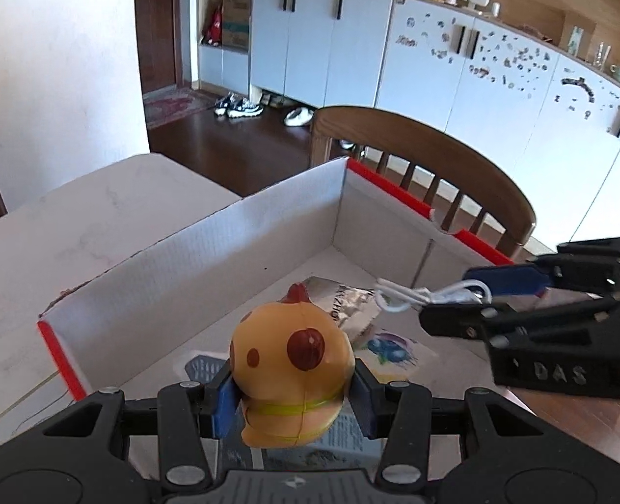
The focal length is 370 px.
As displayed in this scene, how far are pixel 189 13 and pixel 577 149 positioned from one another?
2710 mm

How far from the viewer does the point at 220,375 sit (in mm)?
116

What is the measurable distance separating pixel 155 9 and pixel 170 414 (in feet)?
10.178

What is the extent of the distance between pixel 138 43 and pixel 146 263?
290.6cm

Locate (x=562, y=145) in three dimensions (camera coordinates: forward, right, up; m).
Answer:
(1.316, 1.133, 0.499)

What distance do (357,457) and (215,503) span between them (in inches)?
7.32

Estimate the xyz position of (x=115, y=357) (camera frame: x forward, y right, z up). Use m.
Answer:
(0.230, -0.140, -0.074)

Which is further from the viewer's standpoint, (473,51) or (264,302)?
(473,51)

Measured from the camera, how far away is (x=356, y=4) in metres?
1.605

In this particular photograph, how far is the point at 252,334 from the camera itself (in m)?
0.116

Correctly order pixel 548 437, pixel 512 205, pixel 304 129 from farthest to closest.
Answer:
pixel 304 129
pixel 512 205
pixel 548 437

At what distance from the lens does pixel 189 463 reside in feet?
0.197

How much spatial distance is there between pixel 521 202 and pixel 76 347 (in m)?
0.594

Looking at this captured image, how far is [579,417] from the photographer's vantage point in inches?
39.45

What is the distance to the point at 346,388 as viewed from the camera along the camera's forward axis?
122 mm

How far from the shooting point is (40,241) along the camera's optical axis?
14.05 inches

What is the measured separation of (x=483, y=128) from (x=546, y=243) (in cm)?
65.5

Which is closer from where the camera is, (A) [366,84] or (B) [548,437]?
(B) [548,437]

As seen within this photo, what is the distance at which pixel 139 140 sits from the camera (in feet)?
3.837

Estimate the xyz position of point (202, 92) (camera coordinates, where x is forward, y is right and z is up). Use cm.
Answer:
(268.5, -84.8, 129.9)

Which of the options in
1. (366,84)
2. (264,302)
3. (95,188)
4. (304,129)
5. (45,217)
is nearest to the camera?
(264,302)

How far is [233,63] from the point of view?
2.389m

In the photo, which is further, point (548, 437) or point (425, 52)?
point (425, 52)
